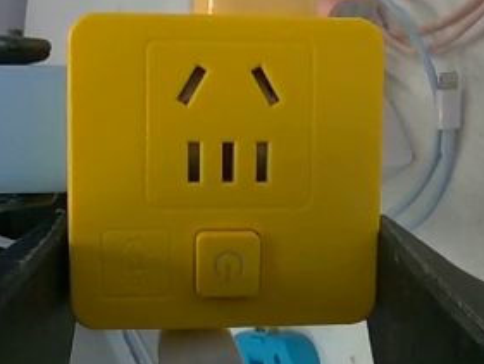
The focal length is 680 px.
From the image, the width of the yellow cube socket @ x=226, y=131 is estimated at 5.7 centimeters.
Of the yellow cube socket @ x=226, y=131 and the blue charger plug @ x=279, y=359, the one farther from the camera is the blue charger plug.
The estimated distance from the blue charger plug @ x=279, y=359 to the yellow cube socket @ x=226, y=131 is 22.3 centimeters.
